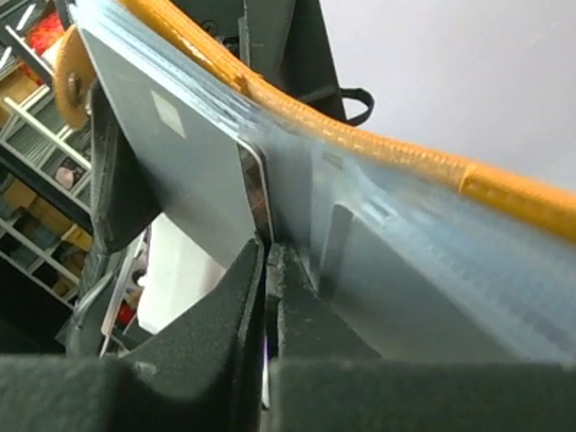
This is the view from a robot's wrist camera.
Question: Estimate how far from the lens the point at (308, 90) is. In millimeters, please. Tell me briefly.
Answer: The point at (308, 90) has a depth from the camera of 218 millimeters.

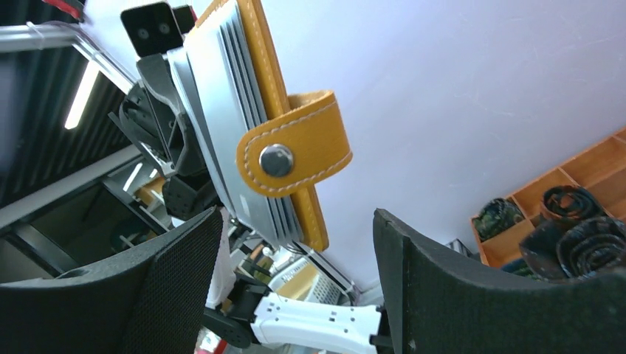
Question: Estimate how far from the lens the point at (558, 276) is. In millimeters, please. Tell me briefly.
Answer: The point at (558, 276) has a depth from the camera of 381 millimeters.

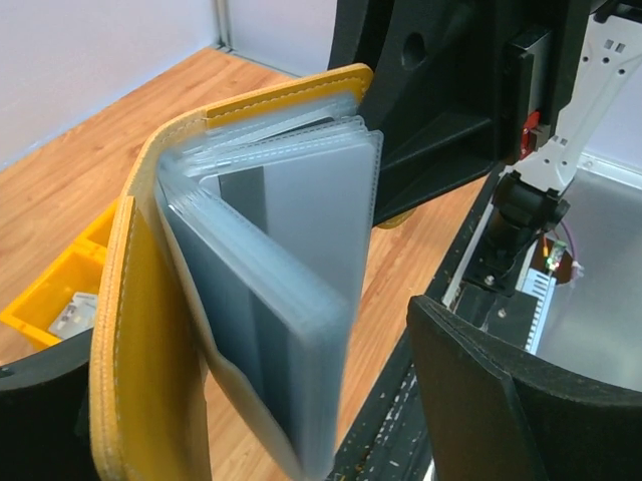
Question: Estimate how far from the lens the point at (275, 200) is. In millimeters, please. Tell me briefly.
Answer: The point at (275, 200) has a depth from the camera of 131 millimeters.

